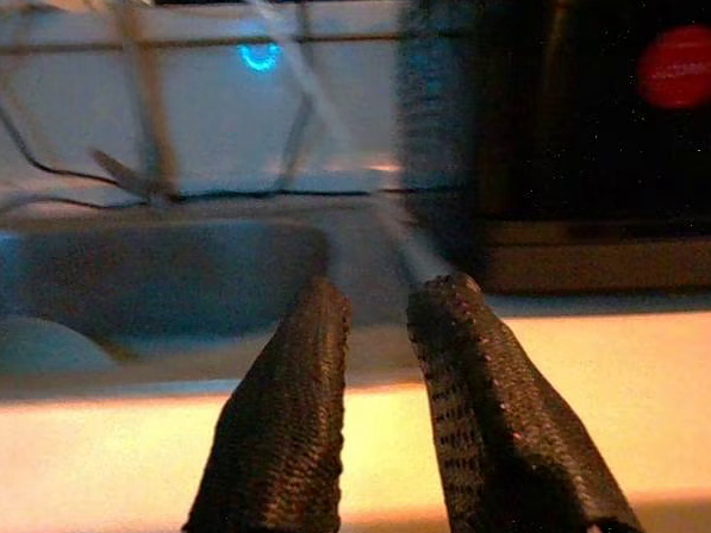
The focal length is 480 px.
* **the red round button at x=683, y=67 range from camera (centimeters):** 24.8
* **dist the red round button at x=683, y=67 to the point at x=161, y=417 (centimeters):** 30.3
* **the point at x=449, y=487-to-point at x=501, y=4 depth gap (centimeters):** 16.6
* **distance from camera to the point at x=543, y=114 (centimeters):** 24.9
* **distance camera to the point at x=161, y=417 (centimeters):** 18.9
